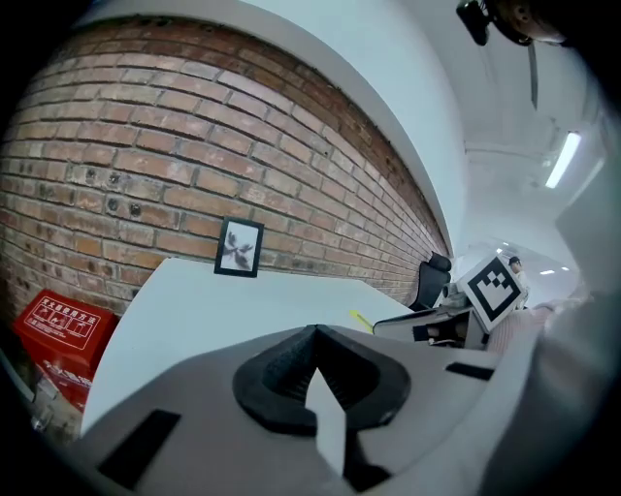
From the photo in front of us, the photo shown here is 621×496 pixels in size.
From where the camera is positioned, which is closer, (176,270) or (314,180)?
(176,270)

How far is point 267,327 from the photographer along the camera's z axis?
0.227 metres

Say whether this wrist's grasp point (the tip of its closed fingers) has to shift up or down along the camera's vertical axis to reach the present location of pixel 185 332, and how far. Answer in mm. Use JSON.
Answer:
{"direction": "down", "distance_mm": 59}

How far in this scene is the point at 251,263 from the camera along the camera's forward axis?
1.225 ft

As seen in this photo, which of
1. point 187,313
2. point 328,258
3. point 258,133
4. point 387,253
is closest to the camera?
point 187,313

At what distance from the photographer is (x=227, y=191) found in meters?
0.333

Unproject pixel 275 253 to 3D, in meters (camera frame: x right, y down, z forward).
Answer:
(-0.118, 0.010, 0.457)

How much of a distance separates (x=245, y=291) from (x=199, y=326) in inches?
5.52

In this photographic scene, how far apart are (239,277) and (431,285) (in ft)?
5.607

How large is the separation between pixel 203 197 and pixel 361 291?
2.081 ft

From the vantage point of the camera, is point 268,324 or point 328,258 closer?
point 268,324

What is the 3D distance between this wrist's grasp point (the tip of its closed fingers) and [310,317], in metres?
0.214

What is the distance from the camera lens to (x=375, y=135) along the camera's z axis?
1.724 feet

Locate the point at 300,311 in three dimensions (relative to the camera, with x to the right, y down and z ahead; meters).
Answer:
(-0.027, 0.138, 0.312)

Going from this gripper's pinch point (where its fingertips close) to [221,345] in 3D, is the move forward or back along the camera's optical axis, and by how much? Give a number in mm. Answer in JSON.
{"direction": "forward", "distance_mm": 48}

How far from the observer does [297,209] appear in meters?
0.454

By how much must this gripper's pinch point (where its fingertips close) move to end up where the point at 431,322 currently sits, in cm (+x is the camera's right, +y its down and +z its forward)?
(12.9, 3.0, 2.1)

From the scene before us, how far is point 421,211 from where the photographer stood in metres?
0.979

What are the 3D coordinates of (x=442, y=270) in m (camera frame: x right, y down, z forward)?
(1.427, 0.227, 1.277)

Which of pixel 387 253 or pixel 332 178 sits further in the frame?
pixel 387 253

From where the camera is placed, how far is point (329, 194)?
49.9cm

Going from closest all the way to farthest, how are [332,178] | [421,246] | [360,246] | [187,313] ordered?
[187,313] → [332,178] → [360,246] → [421,246]

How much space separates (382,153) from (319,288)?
0.671 metres

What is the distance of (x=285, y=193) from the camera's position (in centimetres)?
41.8

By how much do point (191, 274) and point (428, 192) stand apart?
124.2 centimetres

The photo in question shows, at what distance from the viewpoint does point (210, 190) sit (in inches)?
12.19

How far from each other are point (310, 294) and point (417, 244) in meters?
1.155
